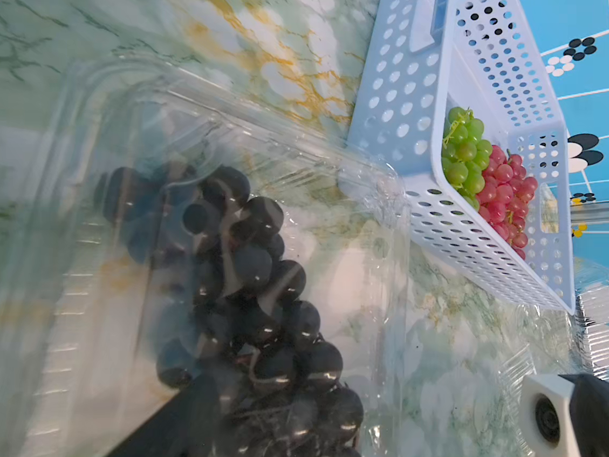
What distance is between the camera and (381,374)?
0.27 metres

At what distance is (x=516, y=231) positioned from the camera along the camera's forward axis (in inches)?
15.97

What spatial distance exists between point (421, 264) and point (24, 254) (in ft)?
0.84

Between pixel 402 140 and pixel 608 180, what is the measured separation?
71.2cm

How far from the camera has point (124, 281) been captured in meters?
0.16

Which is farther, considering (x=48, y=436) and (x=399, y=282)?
(x=399, y=282)

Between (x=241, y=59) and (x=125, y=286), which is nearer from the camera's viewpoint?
(x=125, y=286)

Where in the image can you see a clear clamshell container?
[86, 165]

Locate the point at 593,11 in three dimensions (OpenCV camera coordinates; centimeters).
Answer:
(33.1, -23.5, 33.7)

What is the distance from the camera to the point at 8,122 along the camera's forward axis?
14.4 centimetres

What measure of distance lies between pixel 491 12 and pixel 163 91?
13.31 inches

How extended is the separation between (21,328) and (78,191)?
0.147 feet

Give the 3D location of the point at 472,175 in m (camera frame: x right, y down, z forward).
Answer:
(0.159, -0.047, 0.314)

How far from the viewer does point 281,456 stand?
0.495 ft

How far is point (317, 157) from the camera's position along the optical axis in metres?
0.23

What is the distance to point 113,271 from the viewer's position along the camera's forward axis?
162 millimetres

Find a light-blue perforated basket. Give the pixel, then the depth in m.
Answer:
[401,109], 0.210 m

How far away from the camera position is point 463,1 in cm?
33.0

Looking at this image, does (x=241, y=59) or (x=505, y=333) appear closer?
(x=241, y=59)
